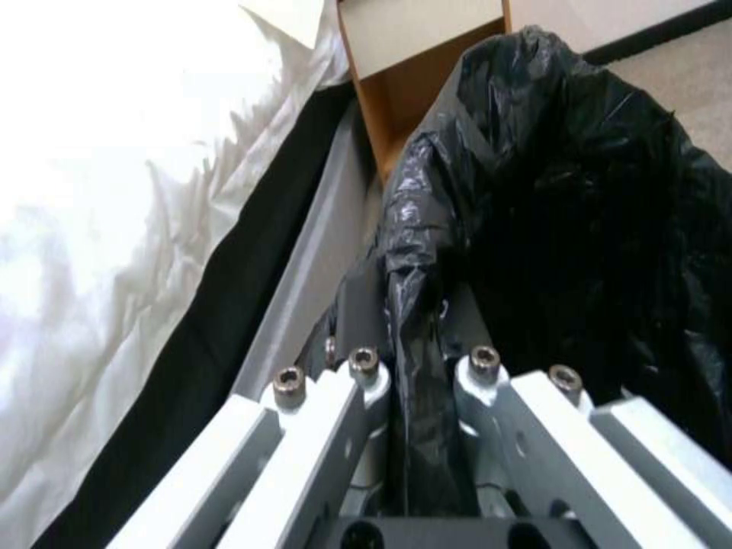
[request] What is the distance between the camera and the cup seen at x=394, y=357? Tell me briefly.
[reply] This photo doesn't show any cup.
[request] Could you estimate how far the glossy black bag seen at x=580, y=190 is from the camera? Use a full sentence.
[reply] From the lens, the glossy black bag seen at x=580, y=190 is about 16.2 cm away.
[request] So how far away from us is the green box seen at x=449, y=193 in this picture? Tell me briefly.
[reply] I don't see any green box in this image.
